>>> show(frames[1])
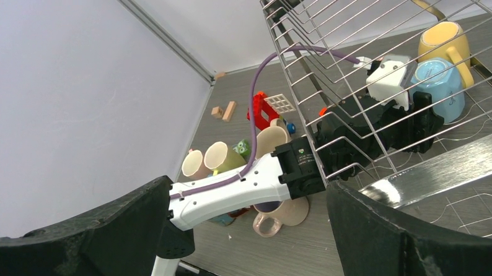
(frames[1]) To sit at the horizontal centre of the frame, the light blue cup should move left.
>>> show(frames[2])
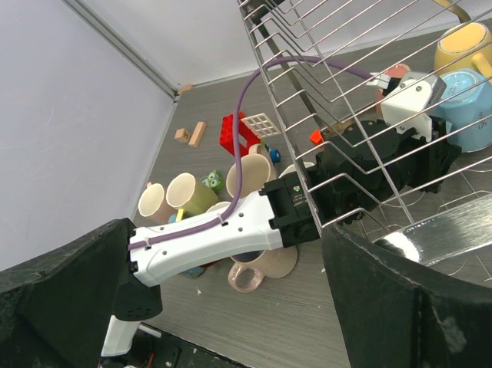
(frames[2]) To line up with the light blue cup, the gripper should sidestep right.
